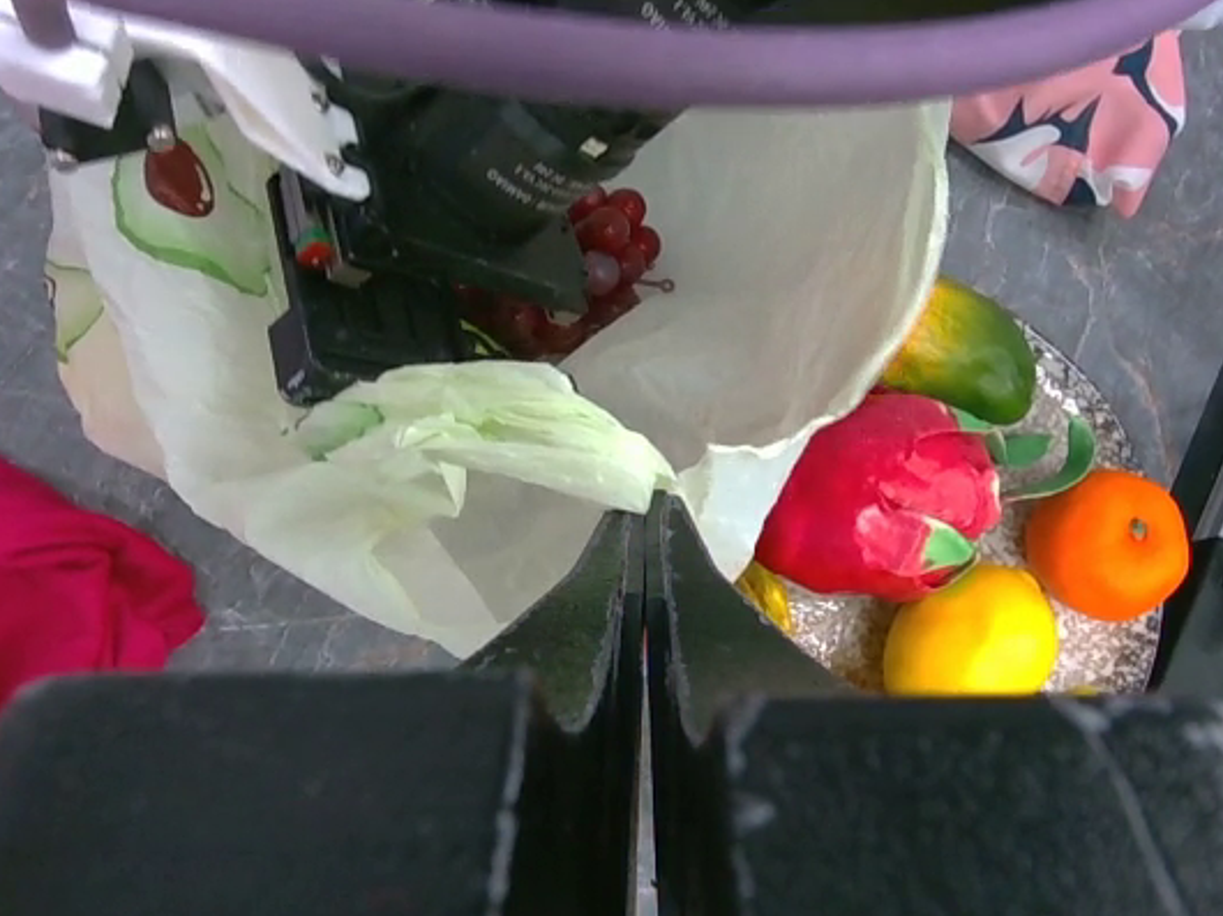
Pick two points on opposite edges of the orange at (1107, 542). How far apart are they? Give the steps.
Physical span: about 6.7 cm
Edge pixels: (1076, 485), (1145, 613)
Span in pixels = sqrt((1145 - 1076)^2 + (613 - 485)^2) = 145 px
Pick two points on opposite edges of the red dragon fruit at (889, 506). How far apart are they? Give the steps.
Physical span: about 8.9 cm
Edge pixels: (844, 592), (943, 405)
Span in pixels = sqrt((943 - 844)^2 + (592 - 405)^2) = 212 px
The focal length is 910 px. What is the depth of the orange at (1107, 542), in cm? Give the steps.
Depth = focal length * physical span / span in pixels = 910 * 6.7 / 145 = 42.0 cm
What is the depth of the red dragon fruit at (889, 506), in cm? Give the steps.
Depth = focal length * physical span / span in pixels = 910 * 8.9 / 212 = 38.2 cm
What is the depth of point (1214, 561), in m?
0.51
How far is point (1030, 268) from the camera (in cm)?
52.8
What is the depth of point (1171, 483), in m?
0.52
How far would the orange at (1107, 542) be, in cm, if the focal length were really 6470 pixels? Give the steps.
Depth = focal length * physical span / span in pixels = 6470 * 6.7 / 145 = 299.0 cm
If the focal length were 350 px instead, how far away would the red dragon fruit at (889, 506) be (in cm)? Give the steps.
Depth = focal length * physical span / span in pixels = 350 * 8.9 / 212 = 14.7 cm
